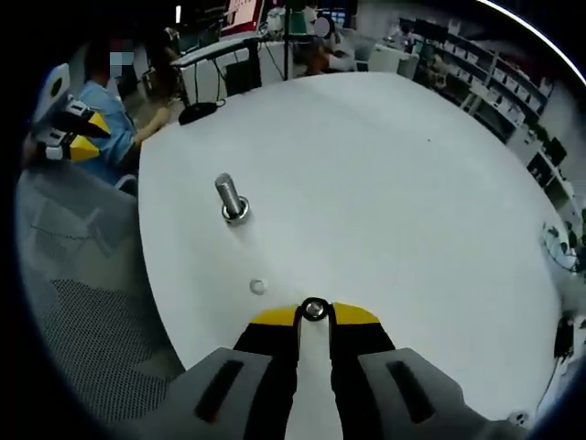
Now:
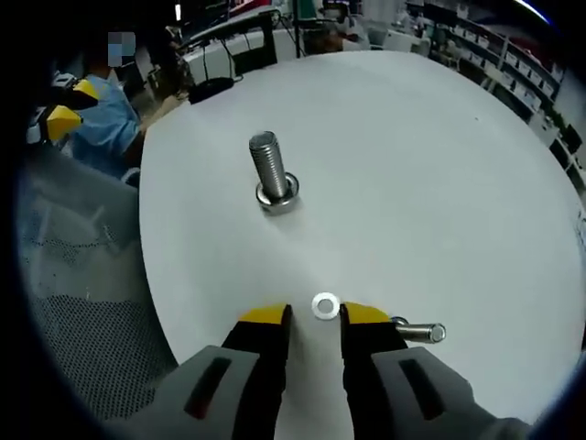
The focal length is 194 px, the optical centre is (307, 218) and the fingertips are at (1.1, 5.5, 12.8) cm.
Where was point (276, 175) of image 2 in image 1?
[233, 200]
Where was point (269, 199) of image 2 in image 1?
[229, 215]
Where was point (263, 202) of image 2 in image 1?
[226, 216]
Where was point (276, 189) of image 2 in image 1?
[233, 208]
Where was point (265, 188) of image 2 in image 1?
[227, 208]
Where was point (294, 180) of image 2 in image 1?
[246, 200]
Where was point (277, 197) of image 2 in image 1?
[235, 213]
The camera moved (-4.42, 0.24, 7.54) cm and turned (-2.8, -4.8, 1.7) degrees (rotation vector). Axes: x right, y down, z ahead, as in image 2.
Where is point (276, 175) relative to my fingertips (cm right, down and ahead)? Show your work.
Match in image 1: (233, 200)
Lens distortion: too large to triangulate
Depth by eye ≈ 13.3 cm
Right of the camera = (x - centre x) * depth / focal length = (276 - 307) * 13.3 / 194 = -2.1 cm
Down from the camera = (y - centre y) * depth / focal length = (175 - 218) * 13.3 / 194 = -2.9 cm
From the fingertips = (right, down, depth) - fingertips = (-2.1, -2.9, 13.3) - (1.1, 5.5, 12.8) = (-3.2, -8.4, 0.5) cm
Is that point where the fingertips would close? no
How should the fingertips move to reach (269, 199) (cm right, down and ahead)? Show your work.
Match in image 1: (229, 215)
Lens distortion: too large to triangulate
Depth by eye ≈ 15.1 cm
Right of the camera = (x - centre x) * depth / focal length = (269 - 307) * 15.1 / 194 = -3.0 cm
Down from the camera = (y - centre y) * depth / focal length = (199 - 218) * 15.1 / 194 = -1.5 cm
From the fingertips = (right, down, depth) - fingertips = (-3.0, -1.5, 15.1) - (1.1, 5.5, 12.8) = (-4.1, -7.0, 2.3) cm
Is that point where the fingertips would close? no
